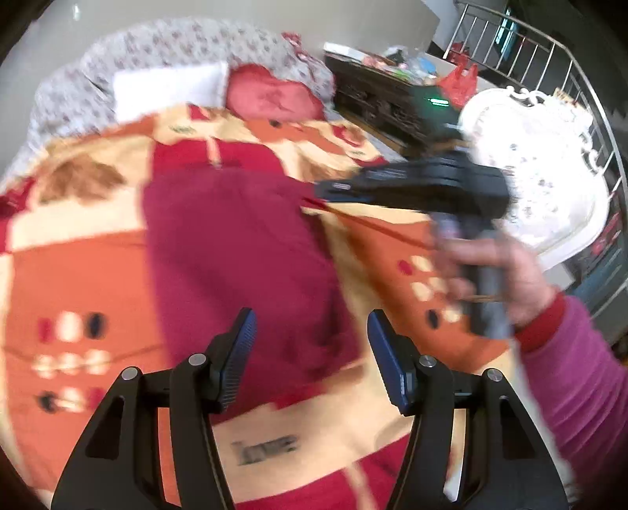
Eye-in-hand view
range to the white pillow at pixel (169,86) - 529 millimeters
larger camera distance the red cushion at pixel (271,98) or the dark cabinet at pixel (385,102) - the dark cabinet
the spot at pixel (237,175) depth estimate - 263 millimeters
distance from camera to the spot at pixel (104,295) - 196 millimeters
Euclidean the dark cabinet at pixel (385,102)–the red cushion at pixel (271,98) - 586 millimeters
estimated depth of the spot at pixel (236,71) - 682 millimeters
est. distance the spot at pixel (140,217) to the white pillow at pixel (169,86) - 617 millimeters
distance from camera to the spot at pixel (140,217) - 246 millimeters
